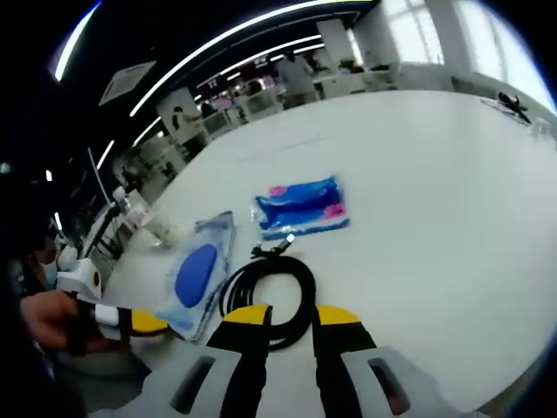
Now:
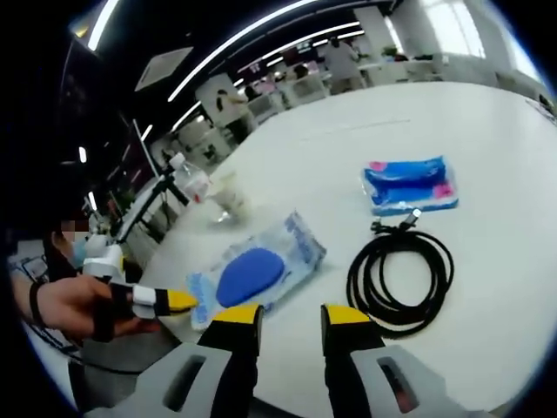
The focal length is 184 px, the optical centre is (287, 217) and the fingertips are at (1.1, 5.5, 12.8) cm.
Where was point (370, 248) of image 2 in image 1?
[244, 273]
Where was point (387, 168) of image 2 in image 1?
[286, 192]
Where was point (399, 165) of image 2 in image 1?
[297, 188]
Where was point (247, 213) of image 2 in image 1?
[175, 239]
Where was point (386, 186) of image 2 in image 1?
[277, 211]
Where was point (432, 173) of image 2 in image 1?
[321, 194]
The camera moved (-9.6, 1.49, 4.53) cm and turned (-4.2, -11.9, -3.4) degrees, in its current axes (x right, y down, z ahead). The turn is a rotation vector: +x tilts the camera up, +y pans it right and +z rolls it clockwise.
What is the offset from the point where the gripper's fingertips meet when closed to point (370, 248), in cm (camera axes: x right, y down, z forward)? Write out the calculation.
Same point in image 1: (244, 273)
Lens distortion: too large to triangulate
Estimated depth ≈ 18.7 cm
Right of the camera ≈ 9.2 cm
Down from the camera ≈ 3.5 cm
Offset = (right, down, depth) − fingertips = (9.2, 3.5, 18.7) − (1.1, 5.5, 12.8) = (8.1, -2.0, 5.9) cm
Would the fingertips close on that exact spot? no
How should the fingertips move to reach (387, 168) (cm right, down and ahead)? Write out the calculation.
Same point in image 1: (286, 192)
Lens distortion: too large to triangulate
Estimated depth ≈ 26.0 cm
Right of the camera ≈ 16.3 cm
Down from the camera ≈ -7.9 cm
Offset = (right, down, depth) − fingertips = (16.3, -7.9, 26.0) − (1.1, 5.5, 12.8) = (15.2, -13.4, 13.2) cm
Would the fingertips close on that exact spot? no
